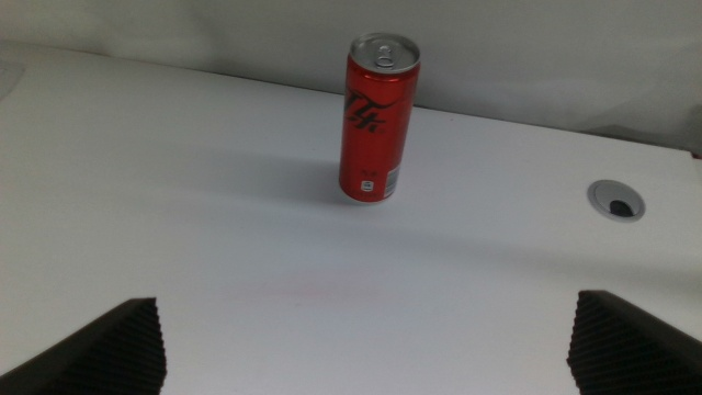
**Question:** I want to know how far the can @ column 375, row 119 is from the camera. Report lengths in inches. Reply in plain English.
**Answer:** The z-distance from the camera to the can @ column 375, row 119 is 15.4 inches.

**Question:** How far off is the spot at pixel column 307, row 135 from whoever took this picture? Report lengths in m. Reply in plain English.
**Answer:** From where the picture was taken, the spot at pixel column 307, row 135 is about 0.541 meters away.

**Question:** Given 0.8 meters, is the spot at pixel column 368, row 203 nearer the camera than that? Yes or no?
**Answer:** yes

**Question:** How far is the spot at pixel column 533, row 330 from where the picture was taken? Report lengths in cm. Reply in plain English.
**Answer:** The spot at pixel column 533, row 330 appears at a camera distance of 39.9 centimeters.

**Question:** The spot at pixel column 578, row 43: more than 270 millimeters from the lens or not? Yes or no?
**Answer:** yes

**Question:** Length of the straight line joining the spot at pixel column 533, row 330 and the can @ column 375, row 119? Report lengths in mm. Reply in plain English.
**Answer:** The direct distance between the spot at pixel column 533, row 330 and the can @ column 375, row 119 works out to 211 millimeters.

